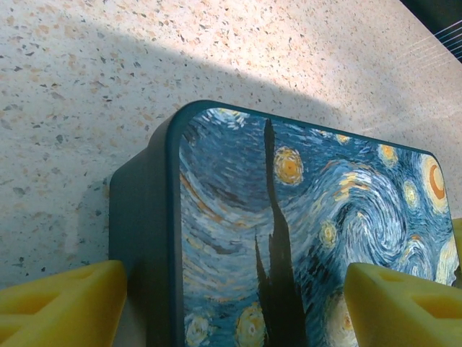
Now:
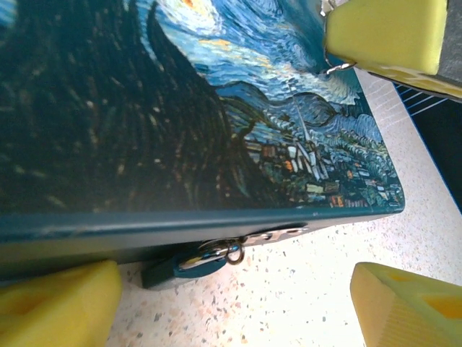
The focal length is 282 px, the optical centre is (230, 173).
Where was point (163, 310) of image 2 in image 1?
out of view
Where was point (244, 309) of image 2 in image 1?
out of view
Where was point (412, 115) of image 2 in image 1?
out of view
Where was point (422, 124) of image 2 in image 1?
out of view
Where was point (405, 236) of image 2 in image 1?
out of view
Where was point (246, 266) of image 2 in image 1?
out of view
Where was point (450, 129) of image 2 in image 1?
out of view
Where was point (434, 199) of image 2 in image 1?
out of view
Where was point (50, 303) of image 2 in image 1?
on the gripper
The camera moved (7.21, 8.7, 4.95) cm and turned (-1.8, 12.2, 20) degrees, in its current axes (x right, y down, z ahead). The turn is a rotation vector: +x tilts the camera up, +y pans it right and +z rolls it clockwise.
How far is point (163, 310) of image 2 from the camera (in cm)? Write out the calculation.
Match in image 1: out of view, so can't triangulate
Depth by eye ≈ 11.4 cm
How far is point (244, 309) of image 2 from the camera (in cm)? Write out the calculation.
Match in image 1: out of view, so can't triangulate
Depth by eye ≈ 13.9 cm
